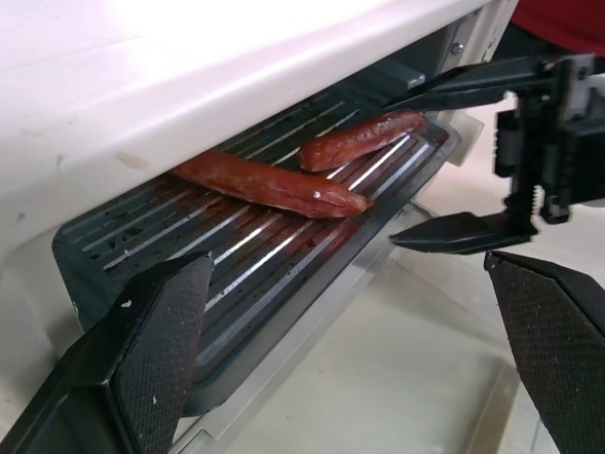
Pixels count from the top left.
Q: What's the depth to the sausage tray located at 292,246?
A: The camera is separated from the sausage tray located at 292,246 by 18.4 cm.
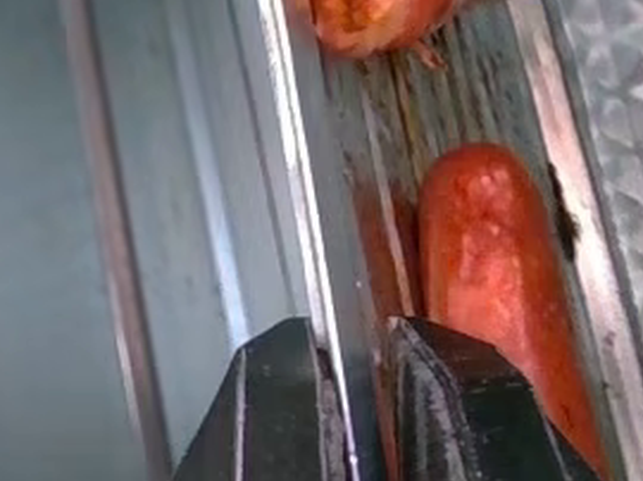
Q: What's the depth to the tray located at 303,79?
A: The camera is separated from the tray located at 303,79 by 9.9 cm.
